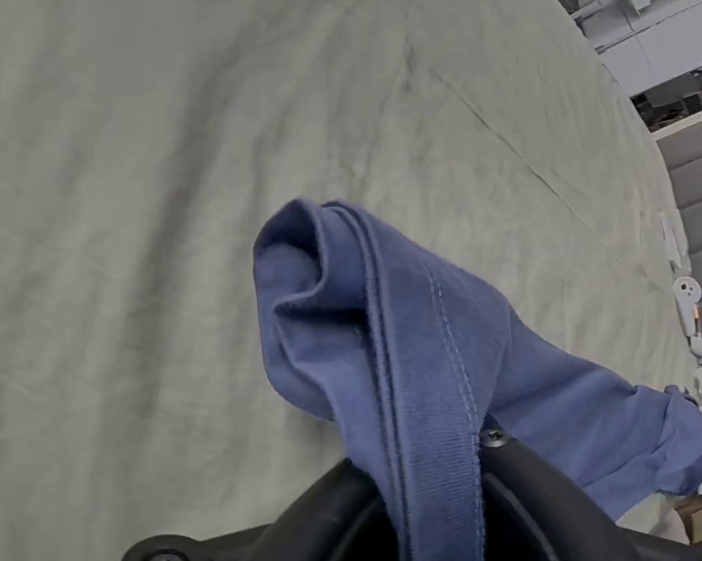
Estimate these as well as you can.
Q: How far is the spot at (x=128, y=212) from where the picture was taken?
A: about 0.131 m
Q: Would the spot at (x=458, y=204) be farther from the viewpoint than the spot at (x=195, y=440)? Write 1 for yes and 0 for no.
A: 1
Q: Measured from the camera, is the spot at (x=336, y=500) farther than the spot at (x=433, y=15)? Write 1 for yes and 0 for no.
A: 0
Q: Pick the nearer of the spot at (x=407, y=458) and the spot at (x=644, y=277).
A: the spot at (x=407, y=458)
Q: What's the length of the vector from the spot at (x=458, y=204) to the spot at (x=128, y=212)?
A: about 0.195 m
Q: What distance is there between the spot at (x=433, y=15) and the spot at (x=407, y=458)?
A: about 0.355 m
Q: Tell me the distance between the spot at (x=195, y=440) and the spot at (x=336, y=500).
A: about 0.080 m
